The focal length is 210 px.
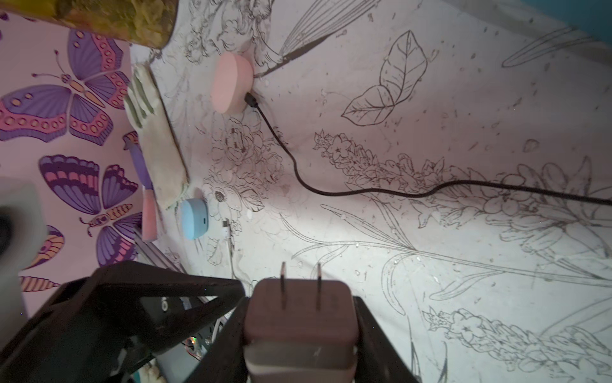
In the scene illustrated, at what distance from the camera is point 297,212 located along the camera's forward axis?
0.721 ft

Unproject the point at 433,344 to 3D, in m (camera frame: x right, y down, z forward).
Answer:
(0.097, 0.106, 0.156)

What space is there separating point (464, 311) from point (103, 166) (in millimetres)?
703

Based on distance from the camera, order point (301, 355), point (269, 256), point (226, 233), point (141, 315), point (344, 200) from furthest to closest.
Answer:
point (226, 233), point (269, 256), point (344, 200), point (141, 315), point (301, 355)

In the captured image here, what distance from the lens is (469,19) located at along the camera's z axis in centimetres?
12.1

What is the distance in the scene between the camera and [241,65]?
0.21 metres

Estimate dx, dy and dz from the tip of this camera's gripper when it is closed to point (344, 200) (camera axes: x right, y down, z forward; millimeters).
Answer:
(37, -41, 90)

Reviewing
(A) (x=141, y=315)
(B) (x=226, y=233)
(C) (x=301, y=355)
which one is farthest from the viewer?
(B) (x=226, y=233)

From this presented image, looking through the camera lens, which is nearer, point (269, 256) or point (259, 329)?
point (259, 329)

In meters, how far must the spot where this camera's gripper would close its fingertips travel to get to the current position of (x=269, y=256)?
0.17

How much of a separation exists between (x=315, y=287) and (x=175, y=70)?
38.1 cm

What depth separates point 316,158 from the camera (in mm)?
197

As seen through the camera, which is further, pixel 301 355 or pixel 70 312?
pixel 70 312

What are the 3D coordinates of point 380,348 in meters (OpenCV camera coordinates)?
(0.025, 0.046, 0.066)

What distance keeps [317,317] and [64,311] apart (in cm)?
13.2

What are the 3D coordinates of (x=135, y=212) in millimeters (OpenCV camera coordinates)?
(-454, 64, 592)

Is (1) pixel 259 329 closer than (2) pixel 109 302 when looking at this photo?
Yes

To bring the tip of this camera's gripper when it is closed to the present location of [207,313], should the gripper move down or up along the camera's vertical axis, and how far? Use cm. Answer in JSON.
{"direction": "down", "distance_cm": 2.7}

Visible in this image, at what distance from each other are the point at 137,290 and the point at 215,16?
282 mm

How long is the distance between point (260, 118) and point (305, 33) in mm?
87

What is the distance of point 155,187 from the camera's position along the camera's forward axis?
0.42 meters

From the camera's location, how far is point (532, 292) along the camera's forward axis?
12.1 cm

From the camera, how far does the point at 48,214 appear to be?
46.2 centimetres

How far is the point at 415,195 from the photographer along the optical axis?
146 mm

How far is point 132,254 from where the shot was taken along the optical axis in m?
0.61

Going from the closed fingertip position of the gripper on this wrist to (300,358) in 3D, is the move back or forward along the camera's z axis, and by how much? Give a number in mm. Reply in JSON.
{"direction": "back", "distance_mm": 23}

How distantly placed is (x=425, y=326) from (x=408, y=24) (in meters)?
0.20
